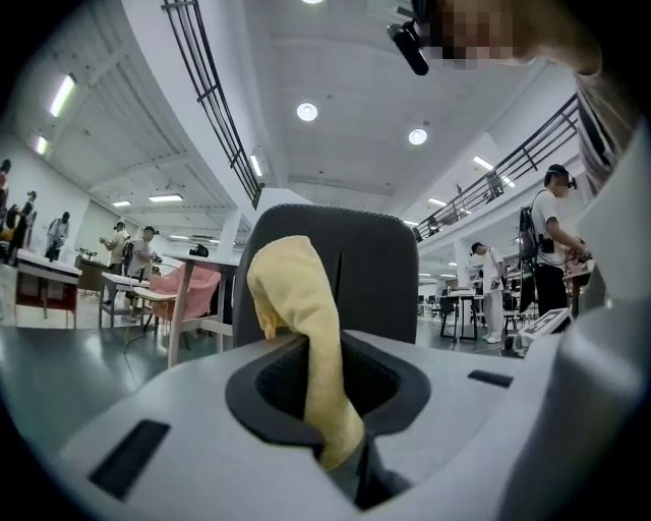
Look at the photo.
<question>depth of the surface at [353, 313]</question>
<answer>26.9 cm</answer>
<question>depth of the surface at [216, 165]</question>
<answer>203.8 cm</answer>
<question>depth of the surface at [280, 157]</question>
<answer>528.4 cm</answer>
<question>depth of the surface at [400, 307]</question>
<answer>27.6 cm</answer>
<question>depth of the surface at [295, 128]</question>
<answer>438.3 cm</answer>
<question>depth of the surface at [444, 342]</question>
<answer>200.3 cm</answer>
